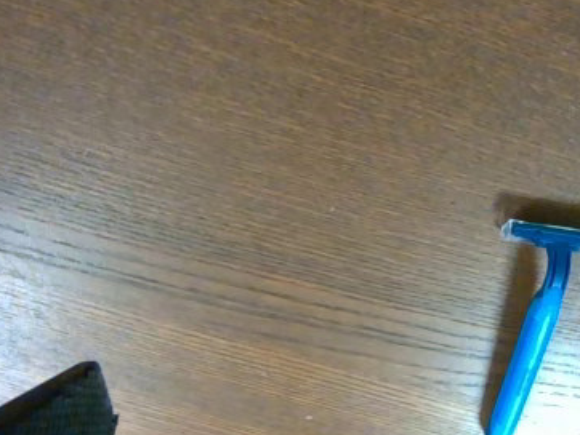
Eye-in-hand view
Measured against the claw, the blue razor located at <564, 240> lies right.
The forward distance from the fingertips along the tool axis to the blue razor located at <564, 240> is 4 in.
